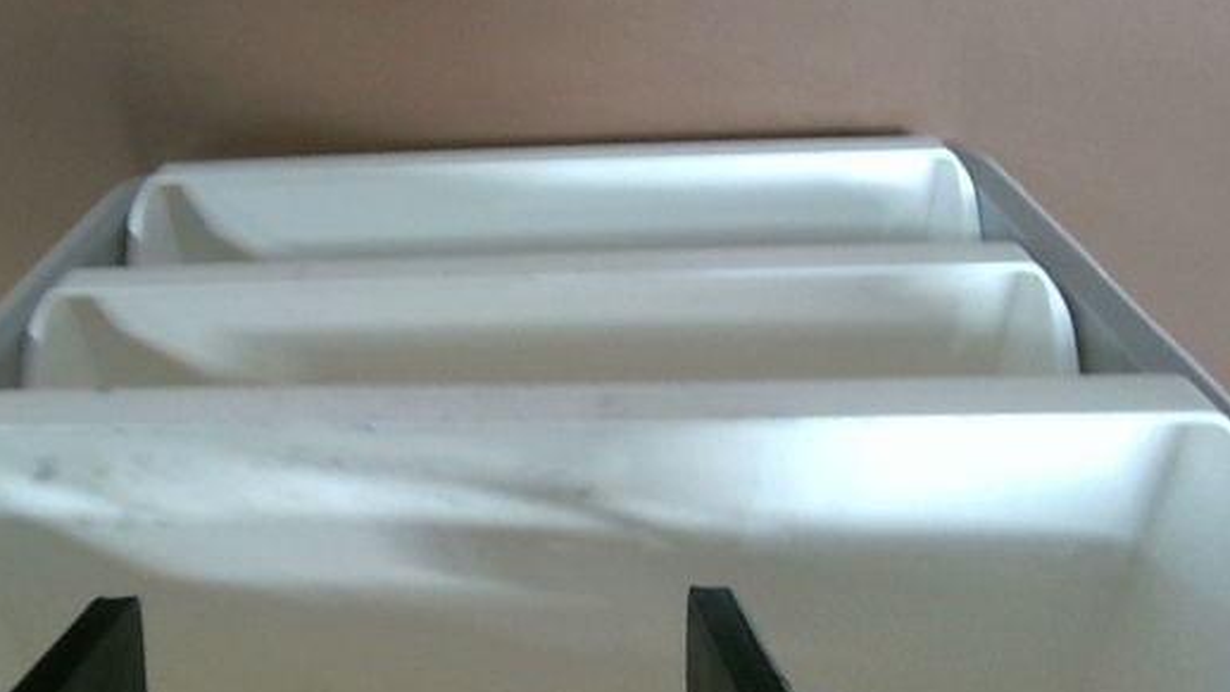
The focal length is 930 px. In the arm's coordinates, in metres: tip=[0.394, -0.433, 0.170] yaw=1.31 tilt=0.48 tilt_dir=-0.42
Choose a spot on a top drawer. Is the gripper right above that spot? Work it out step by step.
Top drawer: at (519, 517)
Going straight down, the gripper lands at: (433, 527)
Gap right in the picture ≈ 0.016 m
Gap up in the picture ≈ 0.004 m
Picture right, in the arm's axes = (cos(yaw), sin(yaw)) = (cos(1.31), sin(1.31)) = (0.258, 0.966)
Picture up, in the arm's axes = (-sin(yaw), cos(yaw)) = (-0.966, 0.258)
Move = gap right × picture right + gap up × picture up = 0.016 × (0.258, 0.966) + 0.004 × (-0.966, 0.258) = (0.000, 0.016) m
New position = tip + move = (0.394, -0.433) + (0.000, 0.016) = (0.394, -0.417) m
Distance to move = √(0.000² + 0.016²) = 0.016 m
Lined up (within 0.02 m)? 0.016 < 0.02, so yes
